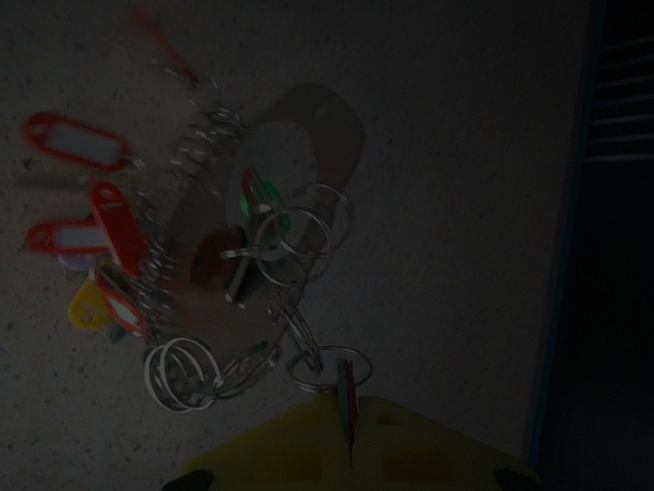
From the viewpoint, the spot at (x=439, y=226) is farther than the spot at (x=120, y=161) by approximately 0.11 m.
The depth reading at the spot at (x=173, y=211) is 0.26 m.
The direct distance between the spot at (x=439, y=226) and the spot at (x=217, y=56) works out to 0.20 m.
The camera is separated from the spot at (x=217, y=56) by 0.26 m.
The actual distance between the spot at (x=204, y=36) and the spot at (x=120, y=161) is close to 0.09 m.
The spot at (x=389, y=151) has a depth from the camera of 0.33 m.
